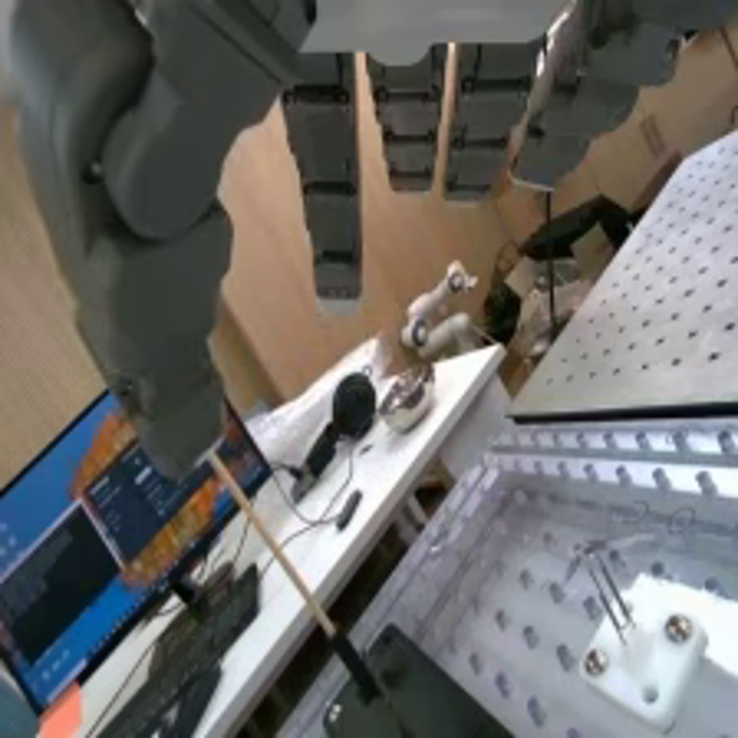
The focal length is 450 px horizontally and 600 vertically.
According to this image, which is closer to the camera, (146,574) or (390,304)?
(146,574)

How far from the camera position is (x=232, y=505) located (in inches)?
37.49

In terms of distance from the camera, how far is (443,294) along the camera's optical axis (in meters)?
2.889

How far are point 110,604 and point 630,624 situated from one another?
98.5 cm

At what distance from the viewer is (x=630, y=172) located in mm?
2711

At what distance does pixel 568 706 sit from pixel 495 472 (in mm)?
195

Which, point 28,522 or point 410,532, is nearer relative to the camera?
point 28,522

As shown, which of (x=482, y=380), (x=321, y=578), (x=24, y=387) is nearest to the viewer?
(x=321, y=578)

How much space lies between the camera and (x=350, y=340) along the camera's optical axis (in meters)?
2.731

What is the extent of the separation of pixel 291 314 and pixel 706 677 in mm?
2530

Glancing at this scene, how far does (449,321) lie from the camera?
9.407 feet

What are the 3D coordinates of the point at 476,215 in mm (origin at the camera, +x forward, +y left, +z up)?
(3465, -785, 877)

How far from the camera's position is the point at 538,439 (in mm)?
380

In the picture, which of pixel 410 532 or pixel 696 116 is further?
pixel 696 116

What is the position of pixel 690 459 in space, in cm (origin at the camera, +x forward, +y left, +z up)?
(25.3, -17.9, -3.9)

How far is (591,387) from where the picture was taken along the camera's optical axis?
1.242ft

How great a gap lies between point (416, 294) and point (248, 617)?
8.420ft

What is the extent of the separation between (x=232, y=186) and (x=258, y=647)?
229.0 centimetres

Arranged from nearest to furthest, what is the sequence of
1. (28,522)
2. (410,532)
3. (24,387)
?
(28,522)
(410,532)
(24,387)

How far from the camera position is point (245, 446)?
0.972 m

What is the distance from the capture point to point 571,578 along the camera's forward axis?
25.5cm

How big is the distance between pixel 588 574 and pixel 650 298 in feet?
0.824

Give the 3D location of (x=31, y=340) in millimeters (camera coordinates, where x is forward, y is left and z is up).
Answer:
(2325, 1780, 103)
